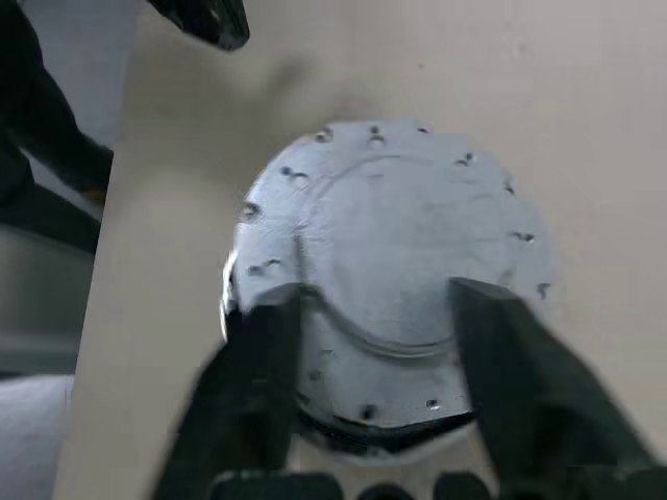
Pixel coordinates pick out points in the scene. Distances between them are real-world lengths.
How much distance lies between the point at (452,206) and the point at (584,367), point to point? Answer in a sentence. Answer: The vector from the point at (452,206) to the point at (584,367) has a length of 0.06 meters.
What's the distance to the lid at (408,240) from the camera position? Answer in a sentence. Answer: The lid at (408,240) appears at a camera distance of 0.11 meters.
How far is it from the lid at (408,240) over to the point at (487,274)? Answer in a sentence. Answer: The vector from the lid at (408,240) to the point at (487,274) has a length of 0.02 meters.
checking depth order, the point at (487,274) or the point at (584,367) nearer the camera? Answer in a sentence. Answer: Of the point at (487,274) and the point at (584,367), nearest the camera position is the point at (584,367).
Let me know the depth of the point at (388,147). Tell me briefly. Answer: The point at (388,147) sits 0.12 meters from the camera.
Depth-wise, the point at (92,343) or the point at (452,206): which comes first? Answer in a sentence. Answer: For the point at (92,343) versus the point at (452,206), closer to the camera is the point at (452,206).
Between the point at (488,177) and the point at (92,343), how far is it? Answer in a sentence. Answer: The point at (92,343) and the point at (488,177) are 0.14 meters apart.
